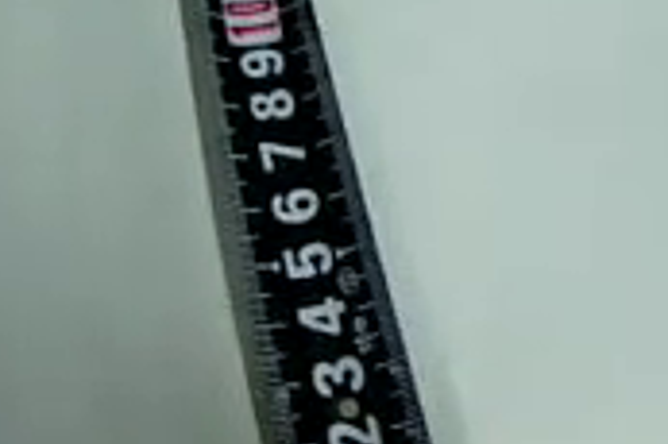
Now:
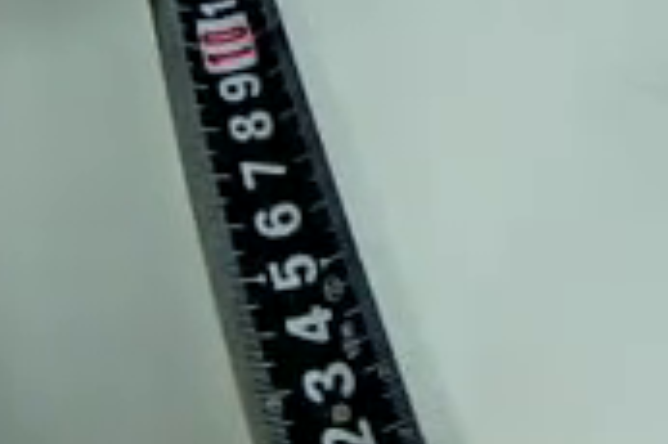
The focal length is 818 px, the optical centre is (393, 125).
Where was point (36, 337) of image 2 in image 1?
[13, 57]
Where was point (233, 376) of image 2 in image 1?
[176, 88]
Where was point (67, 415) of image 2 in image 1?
[28, 119]
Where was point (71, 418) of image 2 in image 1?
[31, 122]
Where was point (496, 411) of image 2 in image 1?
[403, 132]
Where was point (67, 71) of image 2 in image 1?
out of view
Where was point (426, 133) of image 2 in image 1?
out of view
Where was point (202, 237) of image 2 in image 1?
out of view
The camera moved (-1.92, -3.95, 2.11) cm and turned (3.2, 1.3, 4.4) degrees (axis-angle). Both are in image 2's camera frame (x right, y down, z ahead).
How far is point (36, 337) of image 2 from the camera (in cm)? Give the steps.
Same point in image 1: (13, 57)
Lens distortion: too large to triangulate
Estimated depth ≈ 14.2 cm
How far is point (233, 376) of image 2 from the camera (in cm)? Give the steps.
Same point in image 1: (176, 88)
Lens distortion: too large to triangulate
Estimated depth ≈ 13.9 cm
